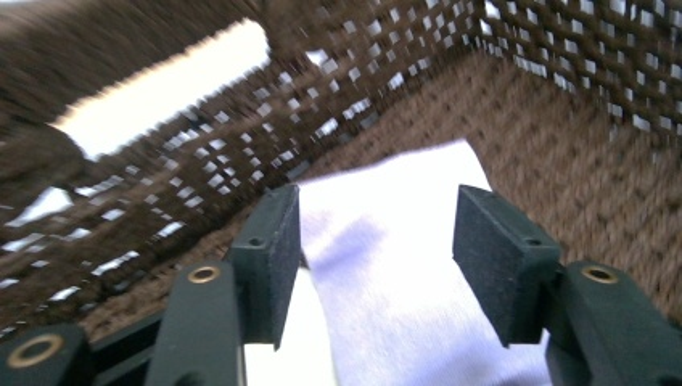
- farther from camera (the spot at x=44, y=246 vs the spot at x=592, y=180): spot at x=592, y=180
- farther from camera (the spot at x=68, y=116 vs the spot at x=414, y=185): spot at x=414, y=185
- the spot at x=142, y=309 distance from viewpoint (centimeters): 15.4
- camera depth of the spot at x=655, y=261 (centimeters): 15.4
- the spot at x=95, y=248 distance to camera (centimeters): 14.1
